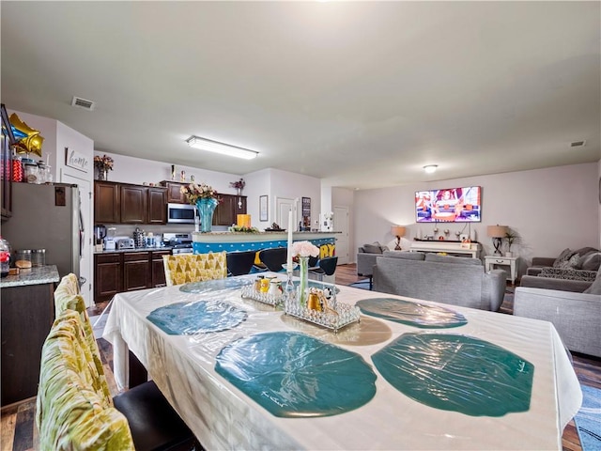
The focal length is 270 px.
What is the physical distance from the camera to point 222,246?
3.50 metres

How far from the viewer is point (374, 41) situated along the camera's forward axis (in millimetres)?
1901

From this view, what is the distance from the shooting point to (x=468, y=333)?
1.12 metres

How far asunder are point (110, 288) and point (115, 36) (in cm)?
394

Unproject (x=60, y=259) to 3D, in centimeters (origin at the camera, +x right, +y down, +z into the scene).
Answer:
(-220, 31, 245)

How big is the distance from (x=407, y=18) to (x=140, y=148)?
4.37m

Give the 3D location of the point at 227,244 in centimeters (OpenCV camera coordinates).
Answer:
(-97, 26, 355)

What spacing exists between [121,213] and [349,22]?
468 centimetres

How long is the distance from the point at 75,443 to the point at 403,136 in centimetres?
420

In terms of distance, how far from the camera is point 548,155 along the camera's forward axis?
4.81 meters

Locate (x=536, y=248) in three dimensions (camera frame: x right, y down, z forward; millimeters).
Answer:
(5251, 511, 5945)

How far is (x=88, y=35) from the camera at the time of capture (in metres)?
1.83

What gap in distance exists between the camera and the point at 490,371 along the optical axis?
83 cm

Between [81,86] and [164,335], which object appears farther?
[81,86]

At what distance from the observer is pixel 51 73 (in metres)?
2.27

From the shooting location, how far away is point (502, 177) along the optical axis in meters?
6.37

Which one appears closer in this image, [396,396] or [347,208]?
[396,396]

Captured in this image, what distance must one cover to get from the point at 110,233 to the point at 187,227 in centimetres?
137

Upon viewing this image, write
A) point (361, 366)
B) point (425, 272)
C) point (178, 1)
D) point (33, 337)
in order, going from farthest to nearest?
point (425, 272), point (33, 337), point (178, 1), point (361, 366)

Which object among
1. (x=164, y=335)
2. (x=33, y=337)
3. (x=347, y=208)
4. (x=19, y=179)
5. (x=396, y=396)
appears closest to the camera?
(x=396, y=396)

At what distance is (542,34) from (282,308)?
249 cm

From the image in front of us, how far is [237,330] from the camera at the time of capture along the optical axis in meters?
1.14

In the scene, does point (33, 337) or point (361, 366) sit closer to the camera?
point (361, 366)
